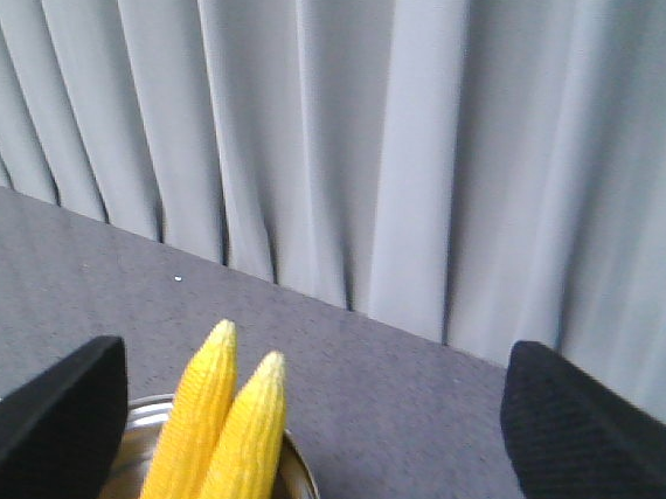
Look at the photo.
Tell me how far into the scene the point at (503, 14) sits, measured from the camera. Give it in millimeters.
495
Distance of the point at (217, 334) relative to the point at (167, 362), in millimeters?
278
Tell me the distance from the viewpoint to the point at (560, 269). Give it in millimeters.
571
The point at (185, 163) is how far from the camera, in millimeters?
790
Of the point at (217, 334) and the point at (167, 362), which has the smaller depth?
point at (217, 334)
In three-dimensional space, how far apart are the point at (560, 269) and the point at (185, 163), in millimeters?
498
what's the real distance the point at (503, 14) to the point at (582, 331)
Give it in millimeters.
333
